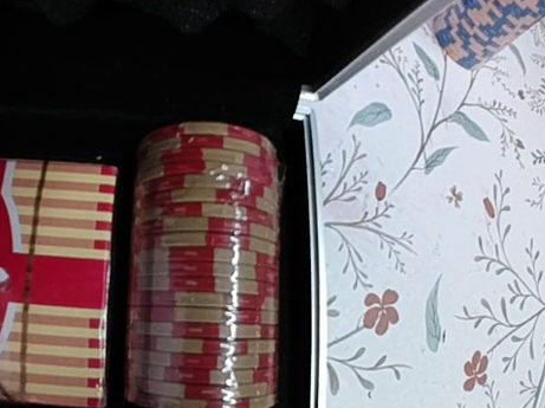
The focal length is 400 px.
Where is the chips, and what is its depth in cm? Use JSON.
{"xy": [207, 319], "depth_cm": 8.5}
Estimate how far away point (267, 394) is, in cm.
8.8
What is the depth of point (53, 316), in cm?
9.4
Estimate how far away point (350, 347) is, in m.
0.136
